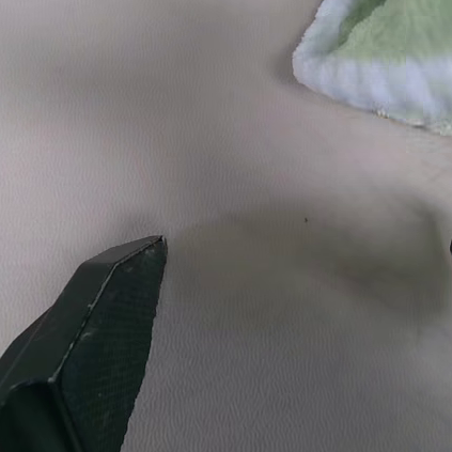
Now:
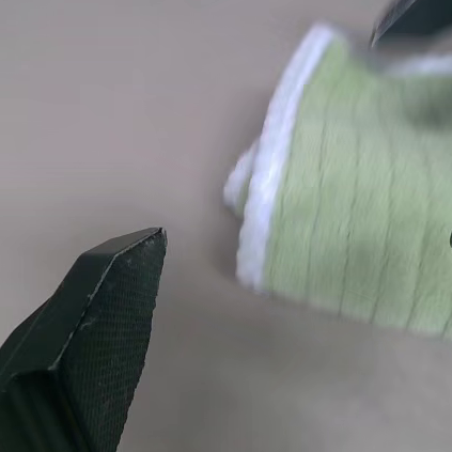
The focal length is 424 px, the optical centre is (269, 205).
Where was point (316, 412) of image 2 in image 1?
[391, 206]
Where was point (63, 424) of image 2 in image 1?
on the gripper
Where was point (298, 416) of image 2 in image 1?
[368, 206]
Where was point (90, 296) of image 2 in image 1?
on the gripper
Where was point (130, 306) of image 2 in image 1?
on the gripper
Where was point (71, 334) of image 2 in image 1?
on the gripper
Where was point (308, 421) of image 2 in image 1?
[379, 214]
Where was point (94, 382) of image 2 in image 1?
on the gripper
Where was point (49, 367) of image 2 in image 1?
on the gripper
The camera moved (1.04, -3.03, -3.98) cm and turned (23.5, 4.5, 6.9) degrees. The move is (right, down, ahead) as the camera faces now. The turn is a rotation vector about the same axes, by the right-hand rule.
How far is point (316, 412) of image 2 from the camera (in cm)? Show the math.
Same point in image 1: (391, 206)
Lens distortion: small
With the camera's turn undone = (391, 206) rotated by (-23.5, -4.5, -6.9) degrees = (374, 374)
Parallax in x = 374 − 316 = 58 px
Pixels from centre = 374 − 269 = 105 px
Depth = (focal length × move right − pixels from centre × move ahead) / parallax = (424 × 1.04 − 105 × (-3.98)) / 58 = (440.96 − (-417.9)) / 58 = 858.86 / 58 = 14.8 cm
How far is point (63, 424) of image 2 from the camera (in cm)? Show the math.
Same point in image 1: it moves with the camera, so can't triangulate
Depth by eye ≈ 5.8 cm
